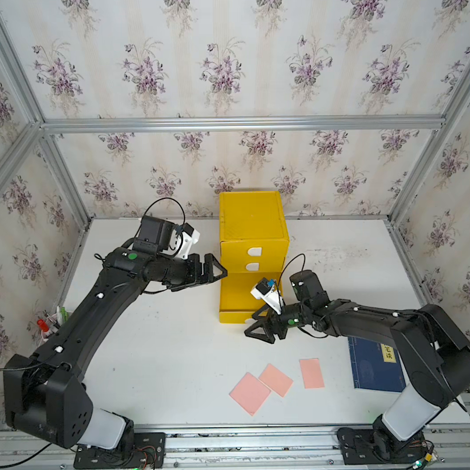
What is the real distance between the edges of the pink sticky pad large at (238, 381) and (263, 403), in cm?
8.2
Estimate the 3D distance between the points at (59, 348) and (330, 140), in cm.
95.5
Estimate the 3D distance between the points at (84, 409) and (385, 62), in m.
1.043
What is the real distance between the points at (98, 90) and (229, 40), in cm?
38.6
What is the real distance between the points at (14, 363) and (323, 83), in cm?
94.5
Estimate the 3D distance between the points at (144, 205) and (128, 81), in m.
0.447
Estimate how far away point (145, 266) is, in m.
0.567
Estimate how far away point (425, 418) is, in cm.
55.1
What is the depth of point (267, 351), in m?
0.917
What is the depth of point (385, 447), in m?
0.655
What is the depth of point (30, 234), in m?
0.958
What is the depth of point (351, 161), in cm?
110.6
